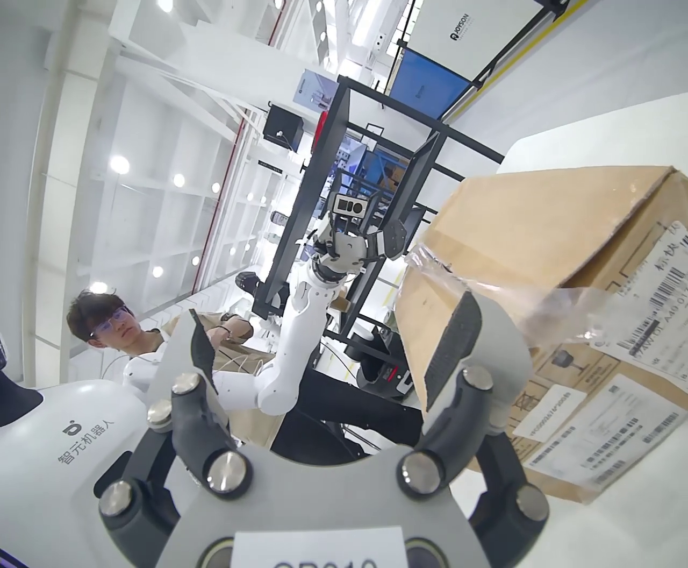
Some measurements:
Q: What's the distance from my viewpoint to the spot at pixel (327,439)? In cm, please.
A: 82.6
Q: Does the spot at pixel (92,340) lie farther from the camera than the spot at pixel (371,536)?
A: yes
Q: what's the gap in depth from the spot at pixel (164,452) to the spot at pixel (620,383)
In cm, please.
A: 9.0
